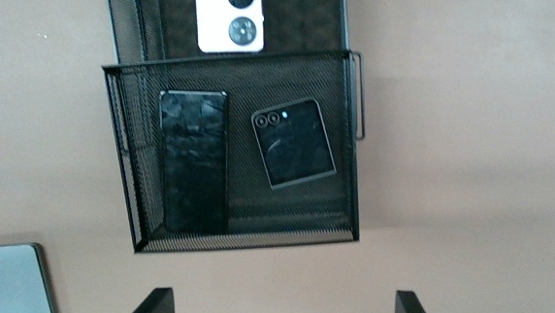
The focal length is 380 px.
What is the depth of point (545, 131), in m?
0.53
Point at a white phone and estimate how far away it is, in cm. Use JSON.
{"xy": [229, 12], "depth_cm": 45.1}
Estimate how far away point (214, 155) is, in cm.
39.8
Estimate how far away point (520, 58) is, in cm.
51.1
